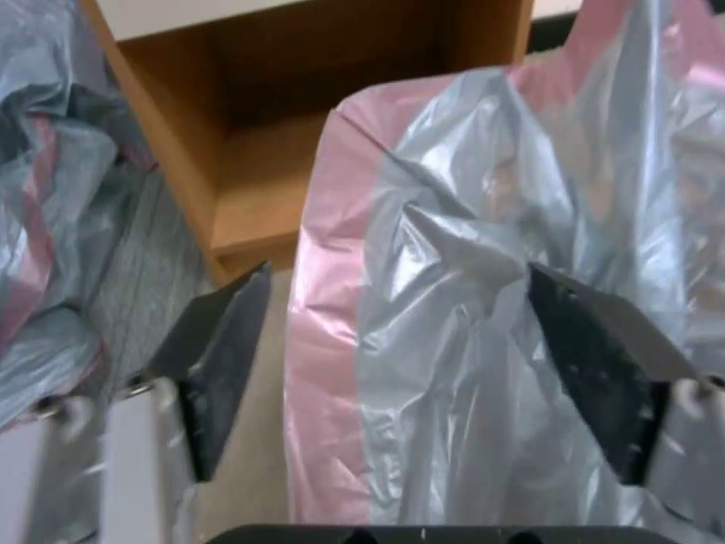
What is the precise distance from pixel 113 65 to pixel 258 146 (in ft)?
0.812

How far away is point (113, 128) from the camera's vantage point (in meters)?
0.621

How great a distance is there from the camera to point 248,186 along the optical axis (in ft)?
1.745

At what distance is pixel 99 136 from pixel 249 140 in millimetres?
238

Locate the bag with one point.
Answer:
(471, 305)

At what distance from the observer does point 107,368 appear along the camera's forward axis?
19.39 inches

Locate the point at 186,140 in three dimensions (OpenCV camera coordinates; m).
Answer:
(-0.211, -0.118, 0.448)

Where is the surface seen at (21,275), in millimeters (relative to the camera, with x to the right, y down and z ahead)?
(-350, 3, 381)

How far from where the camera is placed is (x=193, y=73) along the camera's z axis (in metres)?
0.490

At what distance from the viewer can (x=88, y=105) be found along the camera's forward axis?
1.909 feet

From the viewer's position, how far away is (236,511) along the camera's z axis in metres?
0.385

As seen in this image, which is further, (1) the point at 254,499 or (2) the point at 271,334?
(2) the point at 271,334

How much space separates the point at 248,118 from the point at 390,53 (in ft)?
0.852

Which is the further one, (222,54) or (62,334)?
(222,54)

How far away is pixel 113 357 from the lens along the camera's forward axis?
501 mm

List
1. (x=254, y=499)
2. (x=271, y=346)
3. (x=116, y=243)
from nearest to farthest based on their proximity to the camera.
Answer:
(x=254, y=499) → (x=271, y=346) → (x=116, y=243)

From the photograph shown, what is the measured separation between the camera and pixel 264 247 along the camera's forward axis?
50.3 cm

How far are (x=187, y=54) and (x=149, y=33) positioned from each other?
0.557ft
